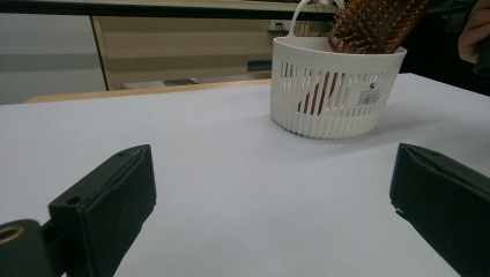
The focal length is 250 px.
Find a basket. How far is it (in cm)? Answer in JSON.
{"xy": [331, 89], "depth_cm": 26.5}
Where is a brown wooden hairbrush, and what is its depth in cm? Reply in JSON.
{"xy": [375, 22], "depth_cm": 29.3}
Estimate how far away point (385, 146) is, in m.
0.30
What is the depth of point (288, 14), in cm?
120.1
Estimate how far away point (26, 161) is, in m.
0.24
